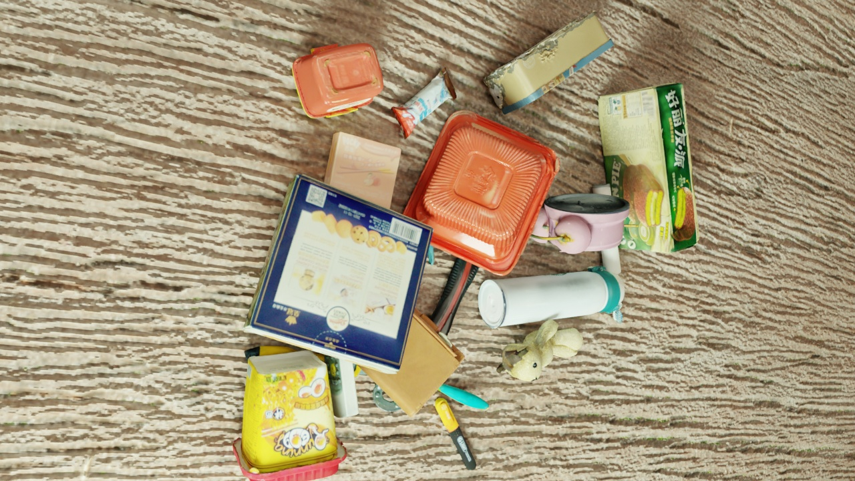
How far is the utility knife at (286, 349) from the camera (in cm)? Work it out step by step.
Edges: (245, 350), (362, 370)
True size parallel to the image plane ~ 14.8 cm
Size in the image = sqrt((362 - 245)**2 + (370 - 350)**2) = 119 px
Focal length ~ 610 px
Depth = focal length * true size / size in the image = 610 * 14.8 / 119 = 75.9 cm
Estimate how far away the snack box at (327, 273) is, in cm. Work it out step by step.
Edges: (364, 199), (318, 353)
True size parallel to the image plane ~ 18.4 cm
Size in the image = sqrt((364 - 318)**2 + (353 - 199)**2) = 161 px
Depth = focal length * true size / size in the image = 610 * 18.4 / 161 = 69.7 cm
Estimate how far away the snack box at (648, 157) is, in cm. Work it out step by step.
Edges: (639, 89), (658, 252)
True size parallel to the image plane ~ 24.5 cm
Size in the image = sqrt((658 - 639)**2 + (252 - 89)**2) = 164 px
Depth = focal length * true size / size in the image = 610 * 24.5 / 164 = 91.1 cm
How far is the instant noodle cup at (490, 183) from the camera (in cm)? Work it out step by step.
Edges: (511, 129), (451, 255)
True size parallel to the image plane ~ 17.8 cm
Size in the image = sqrt((511 - 451)**2 + (255 - 129)**2) = 140 px
Depth = focal length * true size / size in the image = 610 * 17.8 / 140 = 77.6 cm
